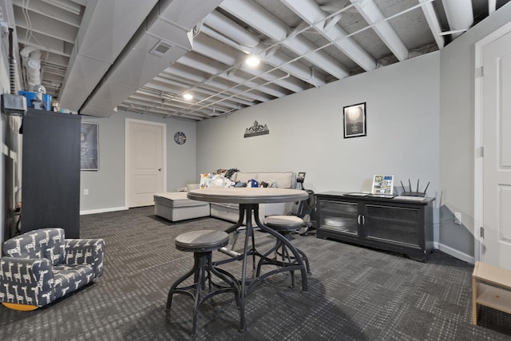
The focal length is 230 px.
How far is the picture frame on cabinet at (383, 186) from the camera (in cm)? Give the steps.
Endpoints: (372, 184), (393, 185)
Real size ~ 30.1 cm
Size in pixels = sqrt((393 - 372)**2 + (185 - 184)**2) = 21 px
Distance = focal length * real size / size in pixels = 230 * 30.1 / 21 = 329.7 cm
